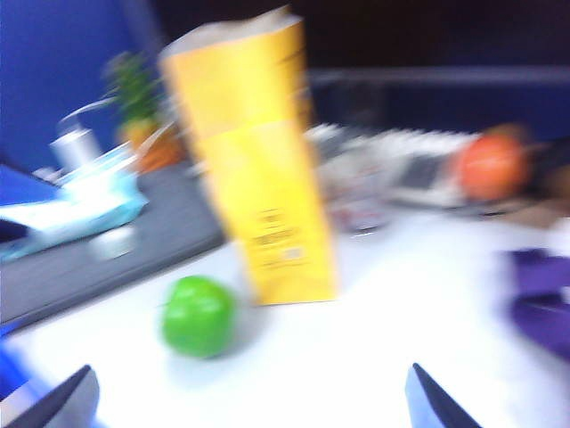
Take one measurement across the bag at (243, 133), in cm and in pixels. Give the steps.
Real size ~ 30.6 cm
Edge pixels: (228, 22), (268, 304)
Apparent size = sqrt((268 - 228)**2 + (304 - 22)**2) = 285 px
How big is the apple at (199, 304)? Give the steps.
Real size ~ 7.7 cm
Edge pixels: (196, 356), (201, 275)
Apparent size = sqrt((201 - 196)**2 + (356 - 275)**2) = 81 px
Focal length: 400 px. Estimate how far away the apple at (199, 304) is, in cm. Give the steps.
Depth = focal length * real size / apparent size = 400 * 7.7 / 81 = 38.0 cm
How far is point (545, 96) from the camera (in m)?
0.550
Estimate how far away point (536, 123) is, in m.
0.574
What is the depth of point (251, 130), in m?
0.344
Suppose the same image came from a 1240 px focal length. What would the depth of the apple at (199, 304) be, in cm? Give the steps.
Depth = focal length * real size / apparent size = 1240 * 7.7 / 81 = 117.9 cm
